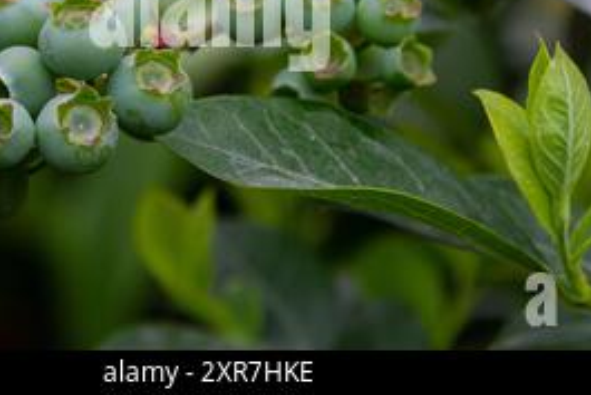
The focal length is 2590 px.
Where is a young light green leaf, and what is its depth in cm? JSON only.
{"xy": [560, 132], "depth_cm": 32.0}
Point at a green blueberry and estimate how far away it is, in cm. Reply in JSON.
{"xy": [81, 36], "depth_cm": 30.2}
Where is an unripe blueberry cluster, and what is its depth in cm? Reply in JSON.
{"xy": [146, 74], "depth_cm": 30.4}
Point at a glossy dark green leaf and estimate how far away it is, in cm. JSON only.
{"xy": [375, 181], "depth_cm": 31.7}
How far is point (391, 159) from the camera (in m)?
0.322
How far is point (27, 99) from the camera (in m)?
0.305
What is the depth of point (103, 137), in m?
0.300
